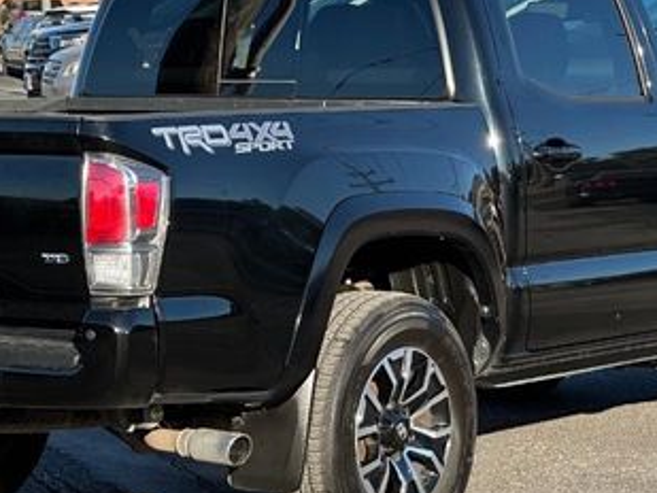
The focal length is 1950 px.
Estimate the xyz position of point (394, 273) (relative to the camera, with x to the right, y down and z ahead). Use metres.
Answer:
(0.22, 0.09, 6.41)

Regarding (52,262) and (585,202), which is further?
(585,202)

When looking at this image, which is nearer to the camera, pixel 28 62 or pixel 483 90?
pixel 483 90

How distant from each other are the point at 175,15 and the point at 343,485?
2.22 metres

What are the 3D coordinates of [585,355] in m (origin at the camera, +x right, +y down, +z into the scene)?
(0.88, 0.38, 6.69)

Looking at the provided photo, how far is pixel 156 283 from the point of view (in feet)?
17.2

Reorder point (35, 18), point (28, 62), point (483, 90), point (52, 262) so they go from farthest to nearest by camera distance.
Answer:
point (35, 18), point (28, 62), point (483, 90), point (52, 262)

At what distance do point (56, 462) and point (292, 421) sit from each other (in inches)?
85.2

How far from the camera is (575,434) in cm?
793

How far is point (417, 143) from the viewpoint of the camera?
6.01 metres

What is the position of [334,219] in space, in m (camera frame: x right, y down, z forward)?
(0.02, -0.08, 5.66)

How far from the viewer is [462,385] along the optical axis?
6.15 m

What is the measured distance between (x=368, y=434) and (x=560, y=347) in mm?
965

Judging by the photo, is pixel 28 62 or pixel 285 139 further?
pixel 28 62

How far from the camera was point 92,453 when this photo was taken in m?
7.67

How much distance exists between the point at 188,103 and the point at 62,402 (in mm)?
1845

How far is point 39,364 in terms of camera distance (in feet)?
17.1

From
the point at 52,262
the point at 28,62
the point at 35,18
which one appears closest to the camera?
the point at 52,262

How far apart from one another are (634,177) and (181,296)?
208 cm

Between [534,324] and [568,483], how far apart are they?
0.93m

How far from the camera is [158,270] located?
5229 millimetres

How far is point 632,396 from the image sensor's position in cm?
873

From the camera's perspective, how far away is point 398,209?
583 centimetres
